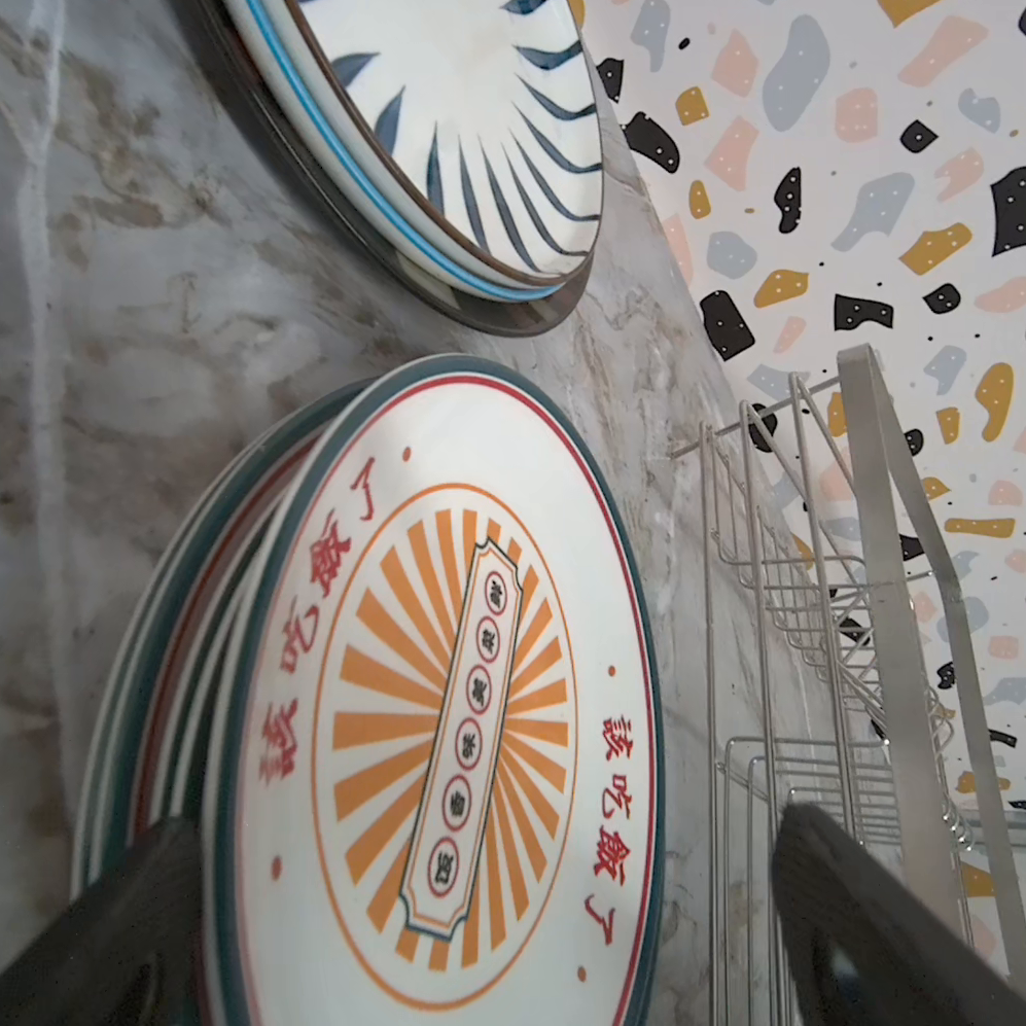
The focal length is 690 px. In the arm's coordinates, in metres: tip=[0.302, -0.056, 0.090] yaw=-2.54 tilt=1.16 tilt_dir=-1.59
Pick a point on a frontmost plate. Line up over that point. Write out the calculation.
Frontmost plate: at (438, 761)
Going straight down, the gripper lands at: (262, 842)
Offset right in the image ≈ 0.055 m
Offset up in the image ≈ 0.012 m
Image right, in the arm's axes = (cos(yaw), sin(yaw)) = (cos(-2.54), sin(-2.54)) = (-0.824, -0.566)
Image up, in the arm's axes = (-sin(yaw), cos(yaw)) = (0.566, -0.824)
Move = offset right × image right + offset up × image up = 0.055 × (-0.824, -0.566) + 0.012 × (0.566, -0.824) = (-0.039, -0.041) m
Goal = tip + move = (0.302, -0.056) + (-0.039, -0.041) = (0.263, -0.097) m
Distance to move = √((-0.039)² + (-0.041)²) = 0.057 m
Lined up before the move (within 0.02 m)? 0.057 ≥ 0.02, so no
